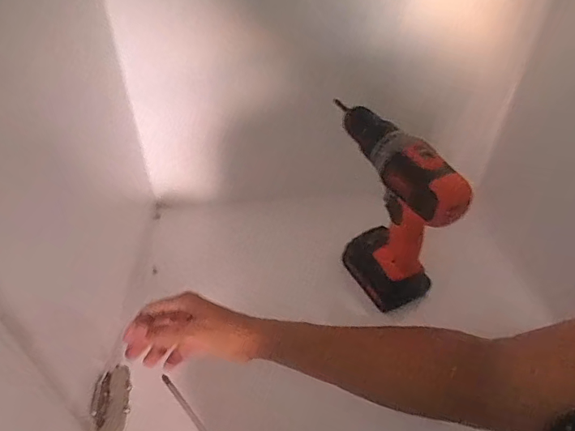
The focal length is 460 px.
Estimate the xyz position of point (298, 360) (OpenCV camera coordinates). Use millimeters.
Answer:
(10, 148, 465)

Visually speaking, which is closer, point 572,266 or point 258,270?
point 572,266

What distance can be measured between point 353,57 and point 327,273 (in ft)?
1.208

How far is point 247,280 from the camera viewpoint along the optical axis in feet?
2.643

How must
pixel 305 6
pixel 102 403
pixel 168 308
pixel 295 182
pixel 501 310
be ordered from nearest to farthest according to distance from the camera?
1. pixel 102 403
2. pixel 168 308
3. pixel 305 6
4. pixel 501 310
5. pixel 295 182

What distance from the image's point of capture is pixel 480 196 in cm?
63.9

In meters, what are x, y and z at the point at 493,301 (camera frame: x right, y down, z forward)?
(0.280, 0.117, 0.632)

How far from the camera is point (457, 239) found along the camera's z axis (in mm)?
638

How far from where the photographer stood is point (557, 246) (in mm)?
617

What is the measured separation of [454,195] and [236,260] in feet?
1.417

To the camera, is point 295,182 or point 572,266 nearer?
point 572,266

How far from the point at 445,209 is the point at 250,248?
398 millimetres

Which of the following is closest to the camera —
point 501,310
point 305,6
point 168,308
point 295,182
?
point 168,308

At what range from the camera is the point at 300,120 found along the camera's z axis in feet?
2.233

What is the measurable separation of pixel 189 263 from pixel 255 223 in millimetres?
135

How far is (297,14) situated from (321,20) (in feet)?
0.104

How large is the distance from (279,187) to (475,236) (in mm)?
304

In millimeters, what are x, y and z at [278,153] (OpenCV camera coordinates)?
(-15, -97, 717)

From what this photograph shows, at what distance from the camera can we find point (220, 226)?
778 millimetres

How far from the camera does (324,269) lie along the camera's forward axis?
2.651 feet

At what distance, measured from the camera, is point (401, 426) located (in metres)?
0.505

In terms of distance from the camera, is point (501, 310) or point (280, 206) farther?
point (280, 206)

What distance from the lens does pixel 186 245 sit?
0.777 metres
